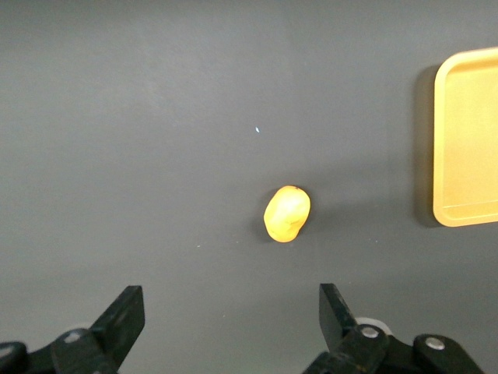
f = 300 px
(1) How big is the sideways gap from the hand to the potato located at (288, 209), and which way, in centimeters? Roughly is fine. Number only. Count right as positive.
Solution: 6
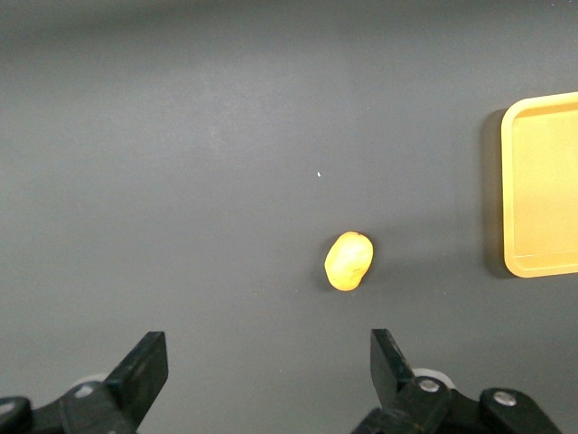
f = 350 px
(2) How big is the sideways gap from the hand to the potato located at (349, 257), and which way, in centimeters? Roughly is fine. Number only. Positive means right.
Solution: 9
